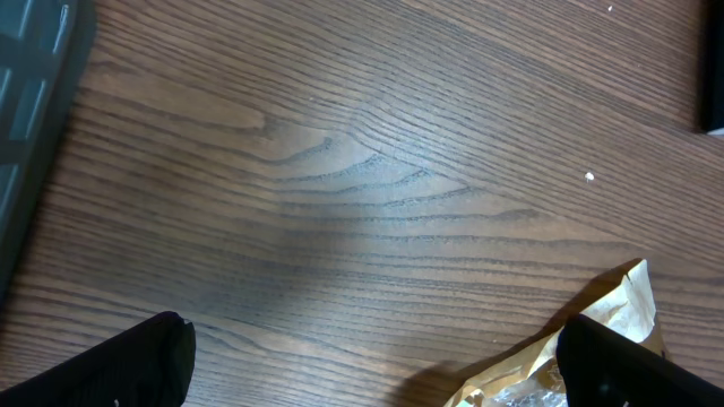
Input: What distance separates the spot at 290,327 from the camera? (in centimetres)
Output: ~22.6cm
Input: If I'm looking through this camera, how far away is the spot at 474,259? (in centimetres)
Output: ~24.4cm
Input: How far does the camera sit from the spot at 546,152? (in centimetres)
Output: ~24.4cm
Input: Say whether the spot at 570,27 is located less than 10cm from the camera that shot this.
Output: No
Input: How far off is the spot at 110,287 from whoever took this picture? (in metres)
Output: ~0.204m
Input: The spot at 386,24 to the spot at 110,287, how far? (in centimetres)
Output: ~21.9cm
